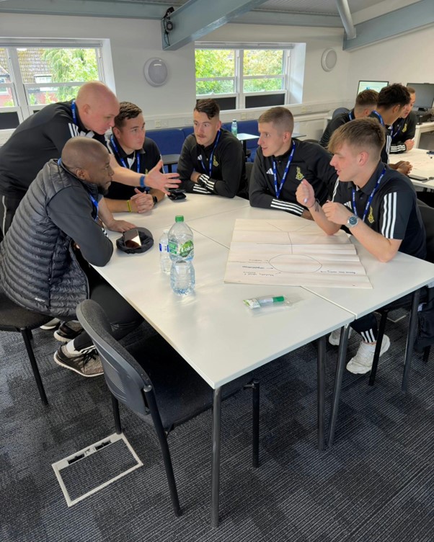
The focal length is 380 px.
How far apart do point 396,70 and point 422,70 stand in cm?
51

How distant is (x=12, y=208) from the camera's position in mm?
2289

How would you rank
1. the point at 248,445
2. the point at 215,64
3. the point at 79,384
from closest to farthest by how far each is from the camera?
the point at 248,445 → the point at 79,384 → the point at 215,64

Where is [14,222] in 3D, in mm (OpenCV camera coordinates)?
(-960, -230, 1785)

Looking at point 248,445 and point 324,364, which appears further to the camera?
point 248,445

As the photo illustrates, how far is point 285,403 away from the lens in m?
1.97

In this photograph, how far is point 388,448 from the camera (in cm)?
171

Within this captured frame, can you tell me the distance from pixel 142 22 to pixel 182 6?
67 cm

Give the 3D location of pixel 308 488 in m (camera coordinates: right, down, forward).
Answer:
(0.37, 0.89, 1.55)

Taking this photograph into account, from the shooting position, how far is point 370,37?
23.2ft

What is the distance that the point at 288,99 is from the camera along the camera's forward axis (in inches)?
298

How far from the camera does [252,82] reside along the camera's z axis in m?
7.01

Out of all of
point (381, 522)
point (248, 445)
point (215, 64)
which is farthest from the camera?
point (215, 64)

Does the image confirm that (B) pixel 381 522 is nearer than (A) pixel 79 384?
Yes

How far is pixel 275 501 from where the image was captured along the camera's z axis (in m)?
1.50

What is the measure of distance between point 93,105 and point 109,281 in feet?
3.99

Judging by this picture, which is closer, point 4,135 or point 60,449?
point 60,449

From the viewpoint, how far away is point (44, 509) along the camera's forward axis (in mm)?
1492

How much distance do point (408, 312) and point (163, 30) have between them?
510cm

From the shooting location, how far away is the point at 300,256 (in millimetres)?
1743

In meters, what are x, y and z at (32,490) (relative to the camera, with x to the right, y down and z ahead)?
(-0.77, 0.91, 1.57)

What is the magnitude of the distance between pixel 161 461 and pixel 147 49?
5.50 m

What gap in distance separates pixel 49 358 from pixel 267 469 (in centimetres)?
148
